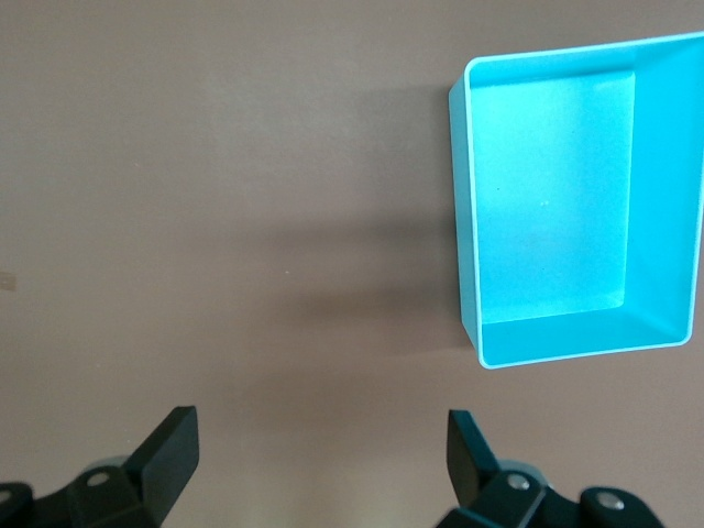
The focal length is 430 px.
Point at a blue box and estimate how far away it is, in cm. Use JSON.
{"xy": [578, 143], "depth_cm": 51.7}
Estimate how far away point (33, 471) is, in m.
0.589
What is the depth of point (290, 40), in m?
0.481
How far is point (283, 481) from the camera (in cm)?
60.8
